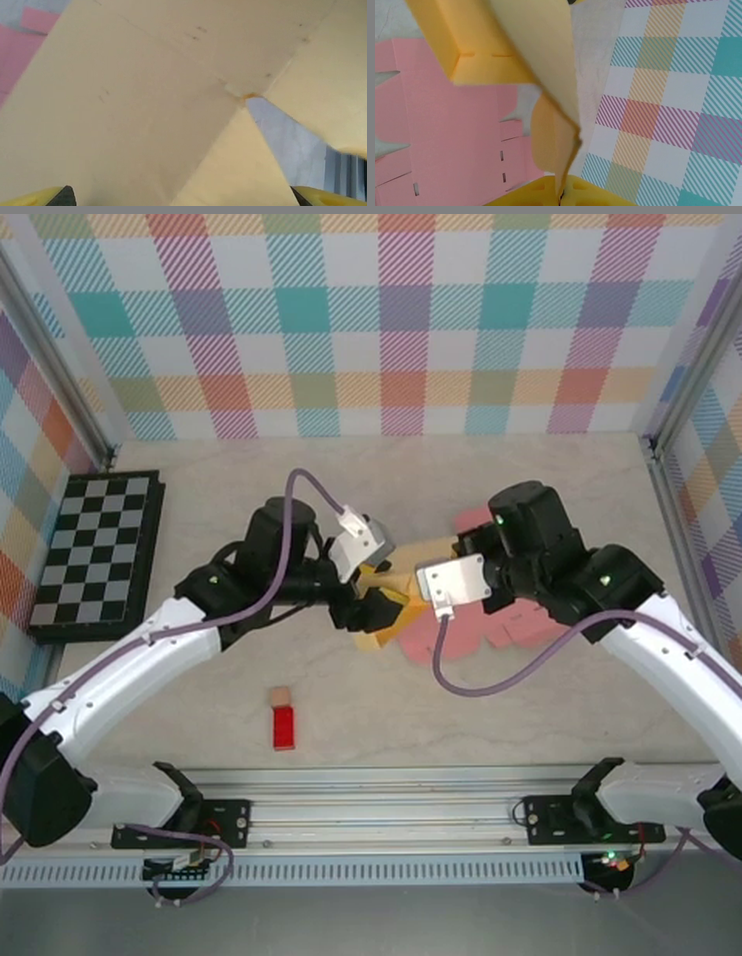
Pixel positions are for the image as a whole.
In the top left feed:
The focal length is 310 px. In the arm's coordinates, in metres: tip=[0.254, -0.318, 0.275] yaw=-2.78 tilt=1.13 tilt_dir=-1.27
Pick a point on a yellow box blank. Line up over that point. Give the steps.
Yellow box blank: at (164, 78)
Spot straight below the gripper: (177, 203)
Error right in the image ≈ -0.007 m
Error up in the image ≈ 0.029 m
Image right, in the arm's axes = (cos(yaw), sin(yaw)) = (cos(-2.78), sin(-2.78)) = (-0.935, -0.354)
Image up, in the arm's axes = (-sin(yaw), cos(yaw)) = (0.354, -0.935)
Move = error right * image right + error up * image up = -0.007 * (-0.935, -0.354) + 0.029 * (0.354, -0.935) = (0.017, -0.025) m
Goal = tip + move = (0.254, -0.318) + (0.017, -0.025) = (0.271, -0.343) m
Distance to move = sqrt(0.017^2 + (-0.025)^2) = 0.030 m
Lined up before moving (within 0.02 m)? 0.030 >= 0.02, so no
